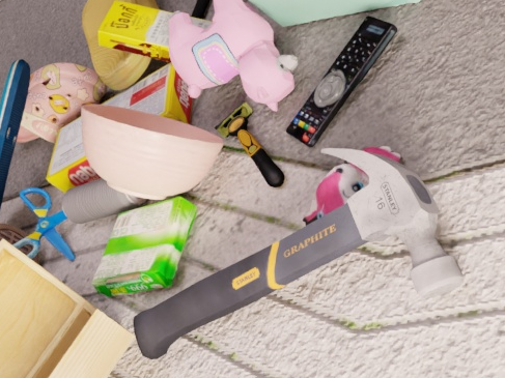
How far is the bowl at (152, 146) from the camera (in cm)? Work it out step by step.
Edges: (81, 116), (222, 148)
Actual size across the view: about 15.1 cm
Size in pixels = sqrt((222 - 81)^2 + (148 - 116)^2) = 145 px
Focal length: about 950 px
Depth = focal length * actual size / size in pixels = 950 * 15.1 / 145 = 98.9 cm
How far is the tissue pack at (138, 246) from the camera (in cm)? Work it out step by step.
Edges: (95, 288), (196, 207)
Actual size across the view: about 13.3 cm
Size in pixels = sqrt((196 - 95)^2 + (288 - 207)^2) = 129 px
Depth = focal length * actual size / size in pixels = 950 * 13.3 / 129 = 97.9 cm
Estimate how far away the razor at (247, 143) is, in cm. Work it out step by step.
Edges: (222, 120), (283, 183)
Actual size across the view: about 8.9 cm
Size in pixels = sqrt((283 - 222)^2 + (183 - 120)^2) = 88 px
Depth = focal length * actual size / size in pixels = 950 * 8.9 / 88 = 96.1 cm
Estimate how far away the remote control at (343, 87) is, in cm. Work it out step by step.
Edges: (385, 21), (298, 140)
Actual size across the view: about 14.3 cm
Size in pixels = sqrt((385 - 298)^2 + (140 - 21)^2) = 147 px
Depth = focal length * actual size / size in pixels = 950 * 14.3 / 147 = 92.4 cm
